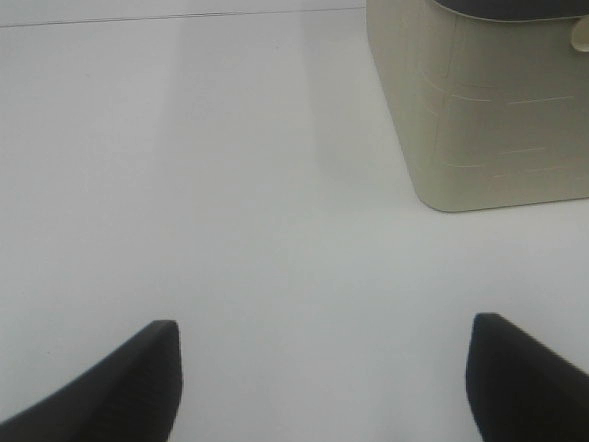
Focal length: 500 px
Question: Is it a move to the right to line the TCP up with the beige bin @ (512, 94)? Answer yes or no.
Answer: Yes

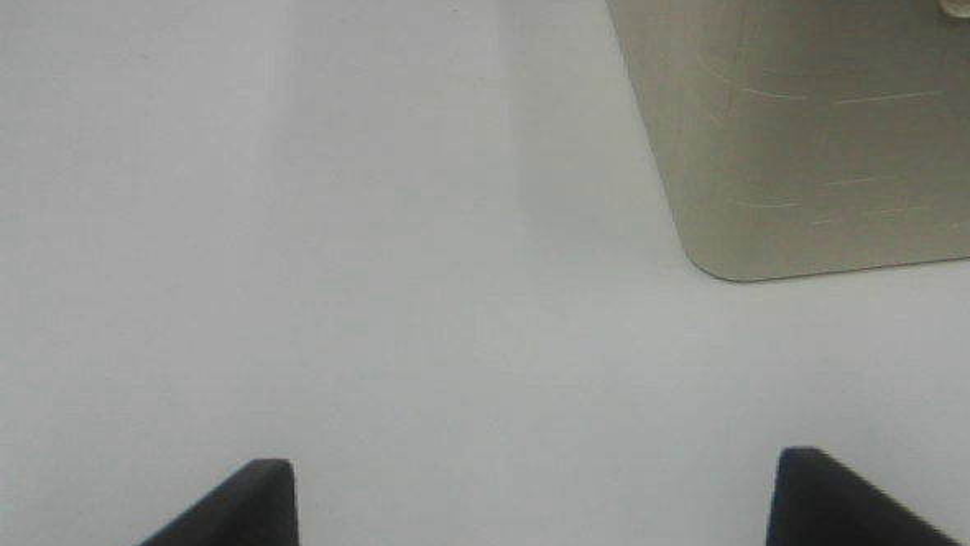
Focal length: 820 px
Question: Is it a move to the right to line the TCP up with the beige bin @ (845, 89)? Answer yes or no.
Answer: Yes

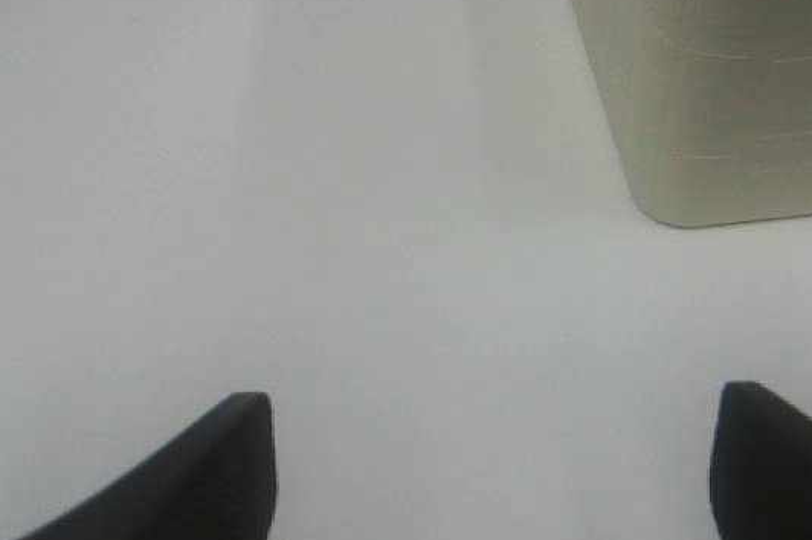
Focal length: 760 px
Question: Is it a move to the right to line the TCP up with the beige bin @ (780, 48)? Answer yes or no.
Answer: Yes

